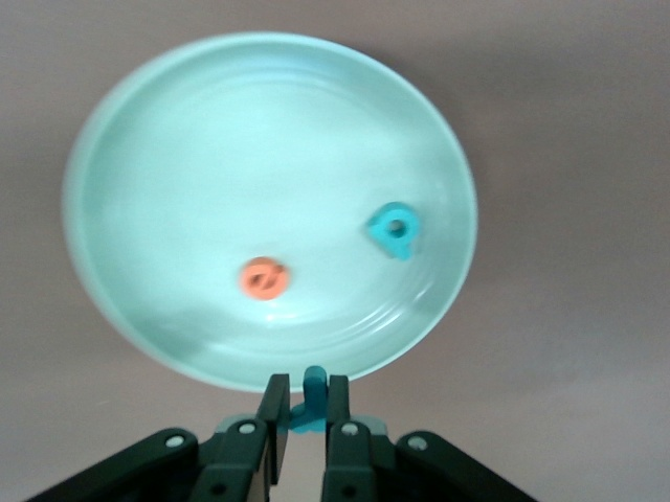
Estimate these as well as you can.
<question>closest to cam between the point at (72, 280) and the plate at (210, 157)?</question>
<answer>plate at (210, 157)</answer>
